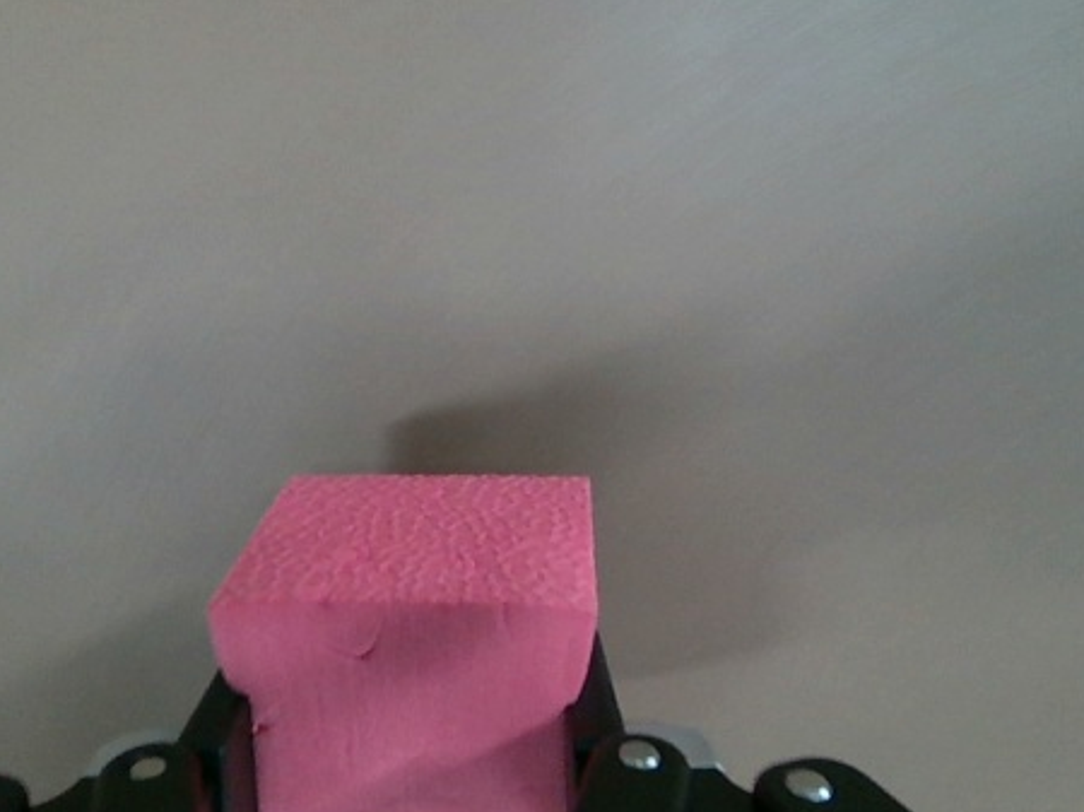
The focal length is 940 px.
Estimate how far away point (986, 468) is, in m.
0.200
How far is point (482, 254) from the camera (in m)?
0.205
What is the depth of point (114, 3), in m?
0.206
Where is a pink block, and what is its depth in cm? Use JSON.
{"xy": [405, 620], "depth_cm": 12.6}
